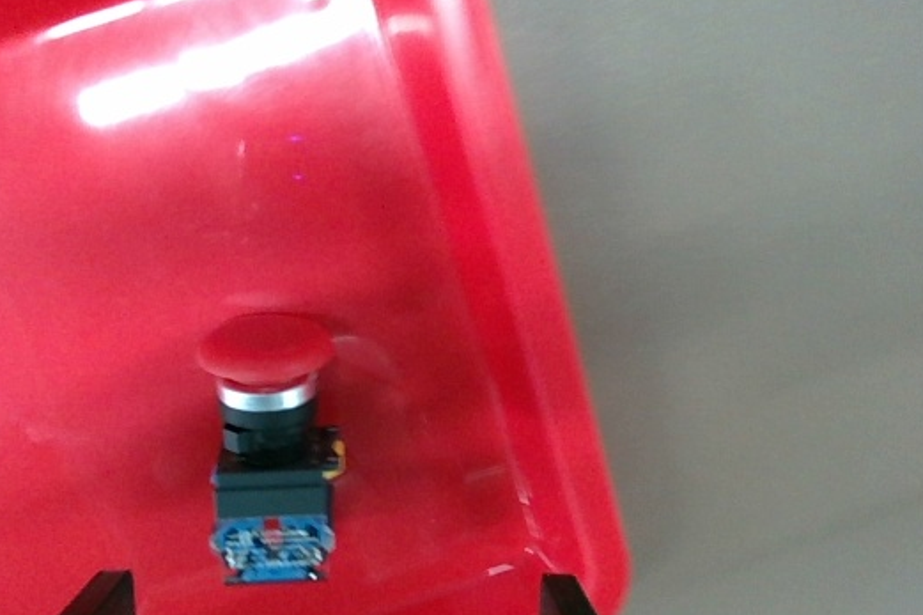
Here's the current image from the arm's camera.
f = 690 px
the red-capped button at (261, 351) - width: 40 mm
